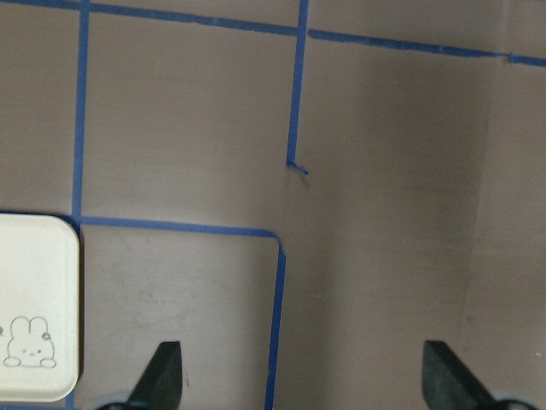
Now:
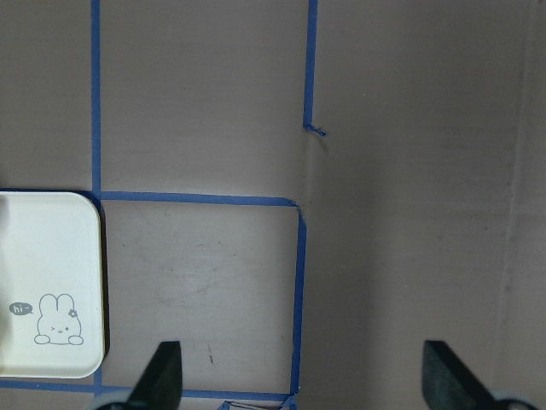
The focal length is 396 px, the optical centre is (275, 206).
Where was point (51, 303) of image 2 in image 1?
[23, 326]
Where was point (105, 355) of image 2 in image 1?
[79, 378]
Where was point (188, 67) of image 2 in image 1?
[176, 97]
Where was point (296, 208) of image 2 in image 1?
[276, 240]
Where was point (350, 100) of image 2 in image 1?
[332, 139]
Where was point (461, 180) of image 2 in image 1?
[430, 219]
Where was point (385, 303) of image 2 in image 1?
[356, 331]
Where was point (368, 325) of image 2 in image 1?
[339, 352]
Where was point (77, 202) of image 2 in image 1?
[56, 226]
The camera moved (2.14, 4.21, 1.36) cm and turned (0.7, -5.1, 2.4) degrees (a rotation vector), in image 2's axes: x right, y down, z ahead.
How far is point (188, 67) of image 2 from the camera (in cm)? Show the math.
In image 1: (176, 97)
Lens distortion: small
Without the rotation = (176, 97) rotated by (-0.7, 5.1, -2.4) degrees = (209, 108)
Parallax in y = 108 − 67 = 41 px
Pixels from centre = 108 − 206 = -98 px
Depth = (focal length × move down − pixels from centre × move ahead) ÷ parallax = (396 × 4.21 − (-98) × 1.36) ÷ 41 = (1667.16 − (-133.28)) ÷ 41 = 1800.44 ÷ 41 = 43.9 cm
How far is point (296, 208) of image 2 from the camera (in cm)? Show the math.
In image 1: (276, 240)
Lens distortion: small
Without the rotation = (276, 240) rotated by (-0.7, 5.1, -2.4) degrees = (313, 244)
Parallax in y = 244 − 208 = 36 px
Pixels from centre = 244 − 206 = 38 px
Depth = (focal length × move down − pixels from centre × move ahead) ÷ parallax = (396 × 4.21 − 38 × 1.36) ÷ 36 = (1667.16 − 51.68) ÷ 36 = 1615.48 ÷ 36 = 44.9 cm
